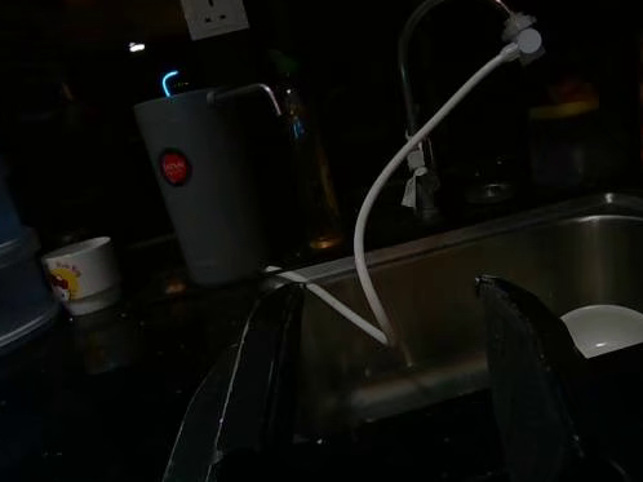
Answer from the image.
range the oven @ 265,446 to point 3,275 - not in view
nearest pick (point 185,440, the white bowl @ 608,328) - point 185,440
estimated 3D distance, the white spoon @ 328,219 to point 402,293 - white spoon not found
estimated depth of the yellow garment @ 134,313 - not in the image
